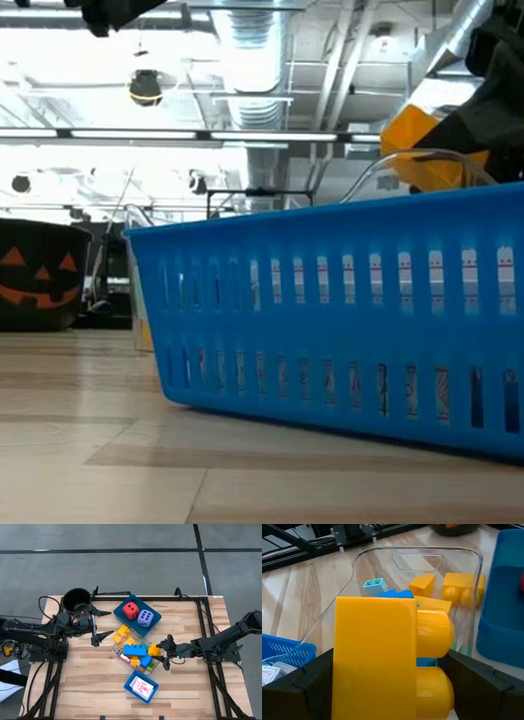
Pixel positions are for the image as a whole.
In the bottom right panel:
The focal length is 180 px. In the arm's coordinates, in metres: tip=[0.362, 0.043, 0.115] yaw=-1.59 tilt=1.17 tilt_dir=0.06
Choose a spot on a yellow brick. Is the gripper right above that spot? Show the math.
Yellow brick: pixel (388, 654)
Spot straight below the gripper: (392, 653)
Error right in the image ≈ 0.000 m
Error up in the image ≈ -0.022 m
Image right, in the arm's axes = (cos(yaw), sin(yaw)) = (cos(-1.59), sin(-1.59)) = (-0.019, -1.000)
Image up, in the arm's axes = (-sin(yaw), cos(yaw)) = (1.000, -0.019)
Move = error right * image right + error up * image up = 0.000 * (-0.019, -1.000) + (-0.022) * (1.000, -0.019) = (-0.022, 0.000) m
Target = tip + move = (0.362, 0.043) + (-0.022, 0.000) = (0.340, 0.043) m
Distance to move = sqrt((-0.022)^2 + 0.000^2) = 0.022 m
Lined up (within 0.02 m)? 0.022 >= 0.02, so no
